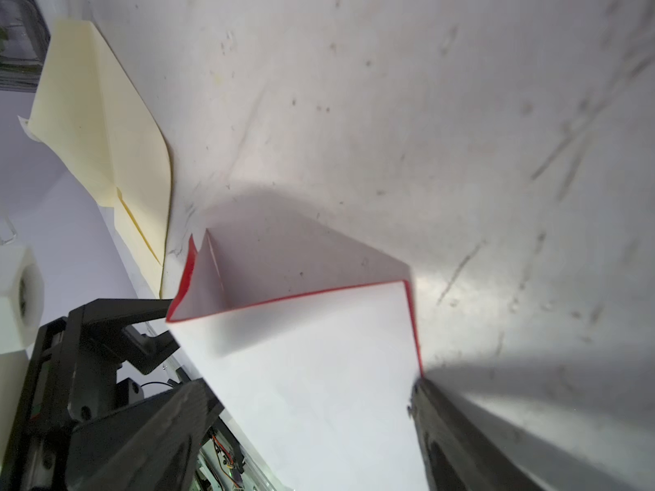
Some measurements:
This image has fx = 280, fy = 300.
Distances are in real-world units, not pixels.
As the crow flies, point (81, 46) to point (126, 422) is twenty-three centimetres.
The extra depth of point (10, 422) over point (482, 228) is five centimetres.
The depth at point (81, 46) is eighteen centimetres.
